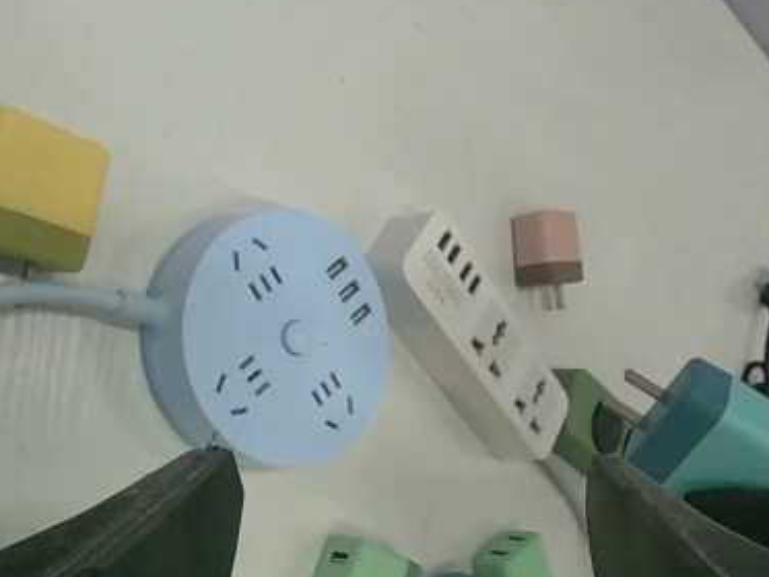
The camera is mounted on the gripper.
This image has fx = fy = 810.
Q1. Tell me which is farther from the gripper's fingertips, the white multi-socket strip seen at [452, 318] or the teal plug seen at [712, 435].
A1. the white multi-socket strip

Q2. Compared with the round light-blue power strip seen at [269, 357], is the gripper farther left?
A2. no

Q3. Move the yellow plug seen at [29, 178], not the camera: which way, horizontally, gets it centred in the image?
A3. right

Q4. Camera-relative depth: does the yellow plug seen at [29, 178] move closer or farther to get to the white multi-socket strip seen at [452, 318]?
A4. farther

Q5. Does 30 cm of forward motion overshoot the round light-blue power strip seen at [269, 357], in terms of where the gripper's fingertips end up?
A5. yes

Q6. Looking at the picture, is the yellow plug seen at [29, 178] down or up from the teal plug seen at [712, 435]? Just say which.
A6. up

